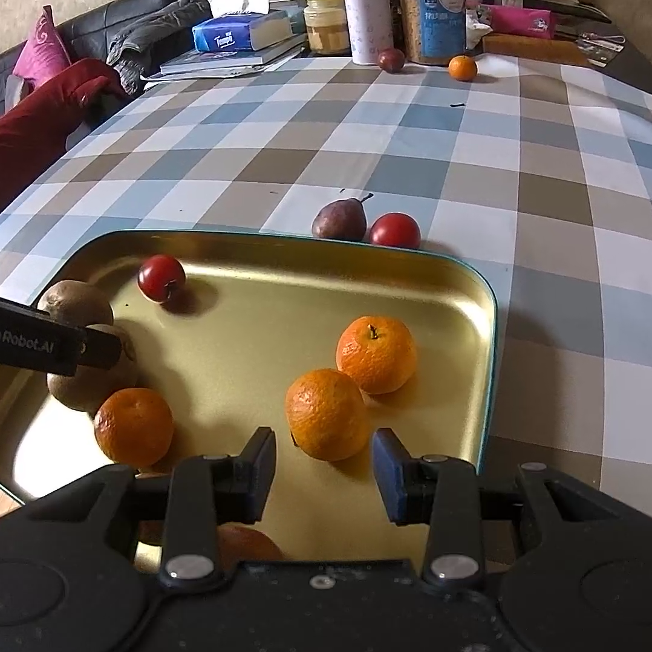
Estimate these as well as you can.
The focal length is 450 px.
Input: I want to know how far the small orange at (462, 68) is from the camera. Round it.
Output: About 50 cm
Input: will need to grip the red tomato at (161, 277), how wide is it
Round it.
Output: About 3 cm
Input: Which of the dark fruit at (391, 60) and the purple pear-shaped fruit at (339, 219) is at the front, depth-wise?
Output: The purple pear-shaped fruit
